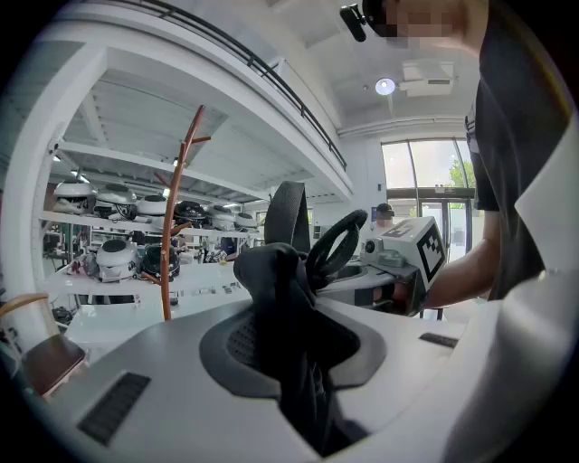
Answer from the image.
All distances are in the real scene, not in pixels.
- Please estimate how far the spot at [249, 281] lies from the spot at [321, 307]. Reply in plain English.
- The spot at [249, 281] and the spot at [321, 307] are 5.5 cm apart.
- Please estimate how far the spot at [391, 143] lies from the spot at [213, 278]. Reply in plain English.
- The spot at [391, 143] and the spot at [213, 278] are 679.0 cm apart.
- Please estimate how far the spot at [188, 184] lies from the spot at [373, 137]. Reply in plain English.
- The spot at [188, 184] and the spot at [373, 137] are 614.1 cm apart.
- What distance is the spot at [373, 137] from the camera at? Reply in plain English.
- The photo places the spot at [373, 137] at a depth of 422.6 cm.
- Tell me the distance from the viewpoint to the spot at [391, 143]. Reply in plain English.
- The spot at [391, 143] lies at roughly 410.7 cm from the camera.
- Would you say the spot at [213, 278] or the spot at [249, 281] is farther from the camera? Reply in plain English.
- Given the spot at [213, 278] and the spot at [249, 281], the farther one from the lens is the spot at [213, 278].
